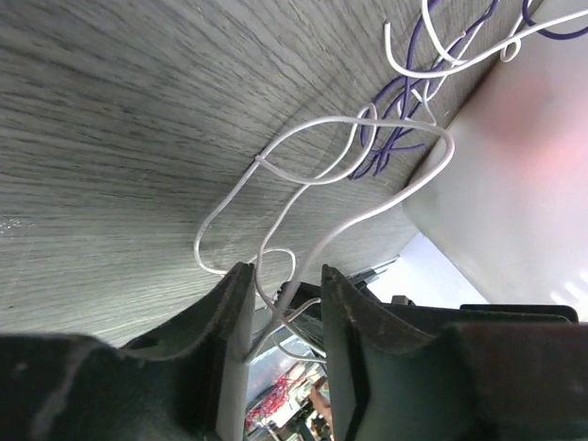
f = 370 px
<question>How far from the camera would you say point <101, 328> is in m? Round it.</question>
<answer>0.13</answer>
<question>Estimate, in the real 3D scene, the distance from point <101, 328> to point <581, 256>. Use m. Round it.</question>
<answer>0.25</answer>
<question>For this image, determine the depth of point <331, 350>. Use m. Round it.</question>
<answer>0.09</answer>
<question>Please tell me the depth of point <196, 286> as seen from the camera. Use m. Round it.</question>
<answer>0.17</answer>
<question>Farther one, point <380, 222> or point <402, 83>?</question>
<answer>point <380, 222></answer>
<question>Pick the farther one: point <581, 256> or point <38, 100>.</question>
<answer>point <581, 256></answer>
